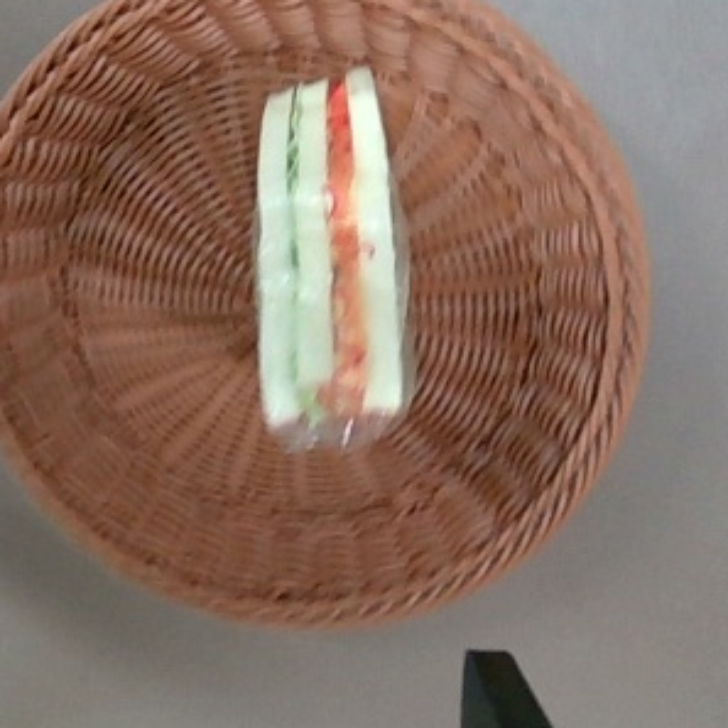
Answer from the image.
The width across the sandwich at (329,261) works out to 2.2 inches.
